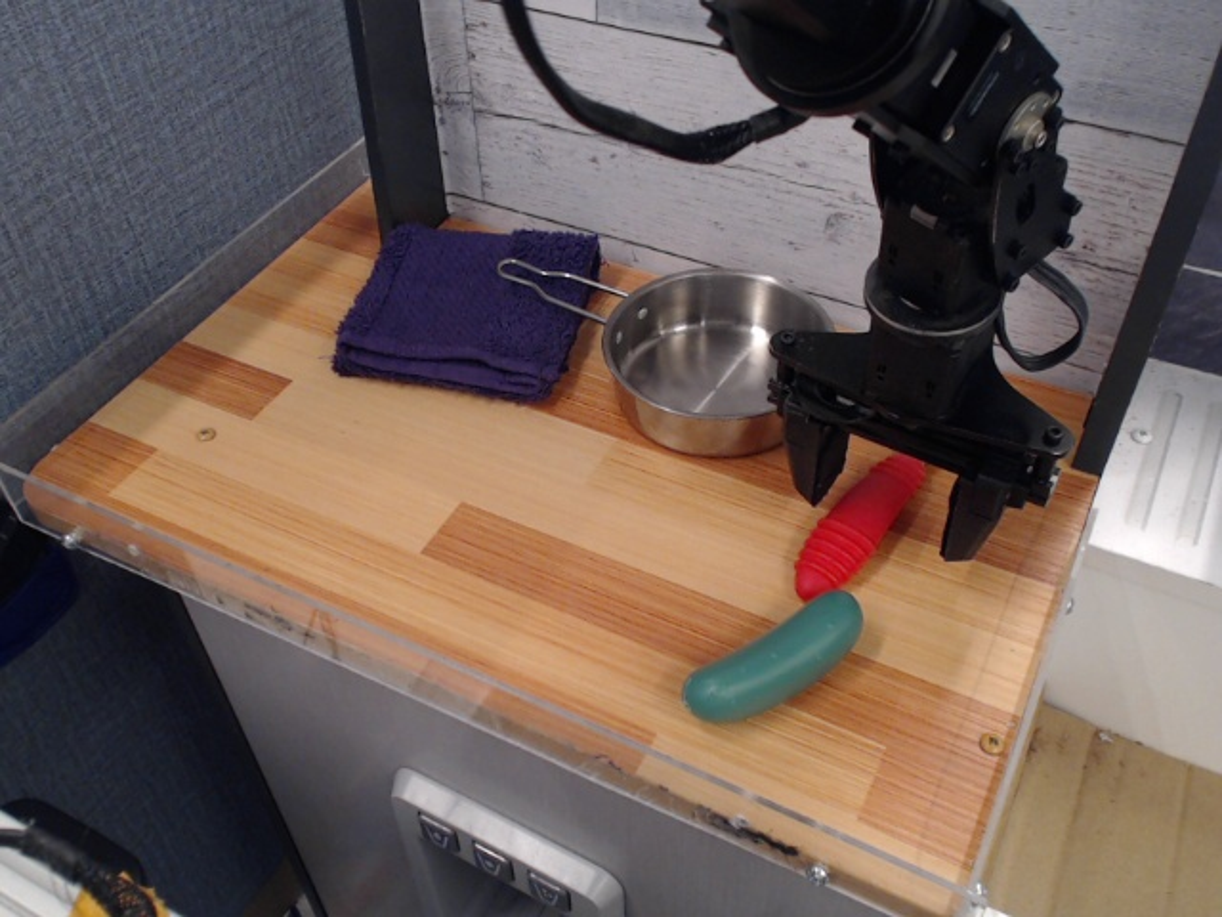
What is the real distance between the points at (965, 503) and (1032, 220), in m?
0.107
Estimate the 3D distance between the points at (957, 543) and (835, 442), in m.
0.056
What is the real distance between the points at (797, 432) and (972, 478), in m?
0.062
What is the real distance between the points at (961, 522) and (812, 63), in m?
0.206
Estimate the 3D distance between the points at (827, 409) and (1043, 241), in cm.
9.9
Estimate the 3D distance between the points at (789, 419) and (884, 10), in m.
0.196
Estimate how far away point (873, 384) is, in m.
0.374
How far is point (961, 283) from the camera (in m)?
0.323
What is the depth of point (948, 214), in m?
0.314
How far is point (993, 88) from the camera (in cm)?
26.7
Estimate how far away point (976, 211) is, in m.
0.314
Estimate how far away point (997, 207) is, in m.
0.295
